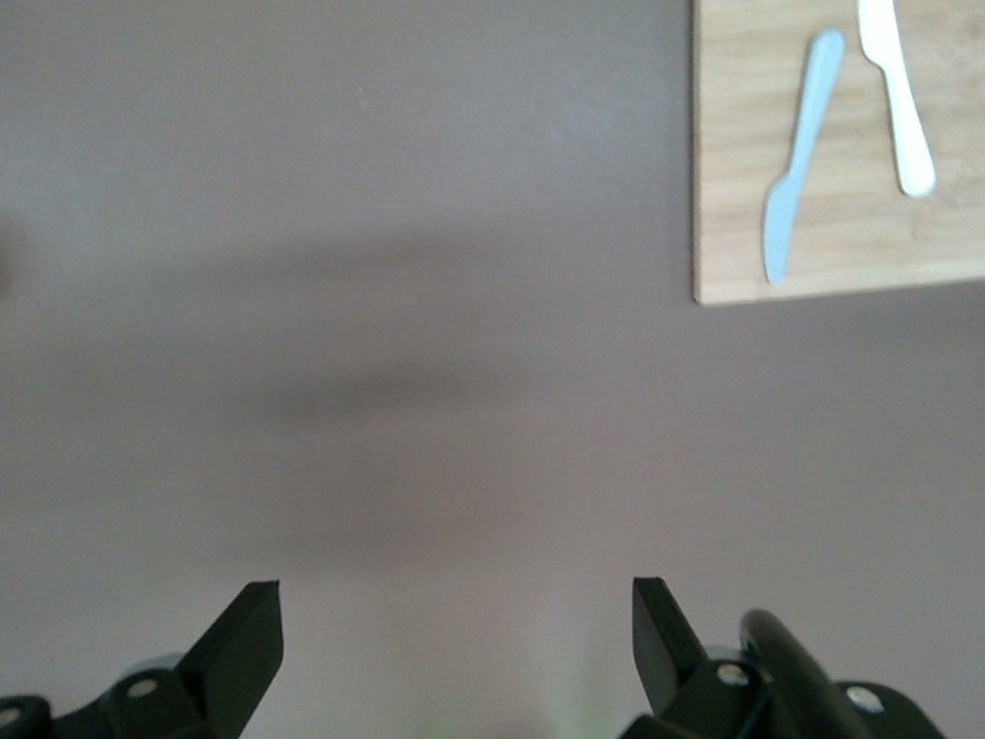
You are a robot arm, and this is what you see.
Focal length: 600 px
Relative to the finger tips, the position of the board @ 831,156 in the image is higher.
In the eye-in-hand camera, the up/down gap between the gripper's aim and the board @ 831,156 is 18.4 centimetres up.
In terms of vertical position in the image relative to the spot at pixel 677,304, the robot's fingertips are further down.
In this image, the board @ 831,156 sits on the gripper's right.
